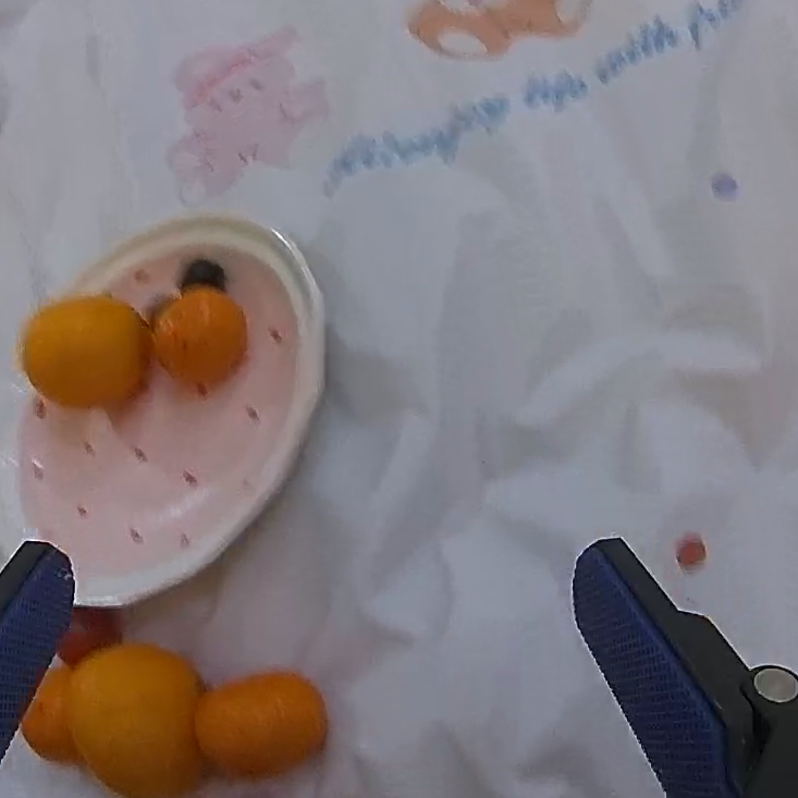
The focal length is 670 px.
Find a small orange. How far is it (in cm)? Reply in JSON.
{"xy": [197, 335], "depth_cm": 29.1}
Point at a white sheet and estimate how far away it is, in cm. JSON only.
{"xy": [677, 348], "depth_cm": 21.0}
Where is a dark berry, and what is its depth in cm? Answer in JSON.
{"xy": [201, 273], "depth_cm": 32.2}
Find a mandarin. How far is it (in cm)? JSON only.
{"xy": [259, 722], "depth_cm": 19.6}
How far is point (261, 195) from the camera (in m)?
0.339
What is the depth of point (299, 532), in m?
0.250
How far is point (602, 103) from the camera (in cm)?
26.6
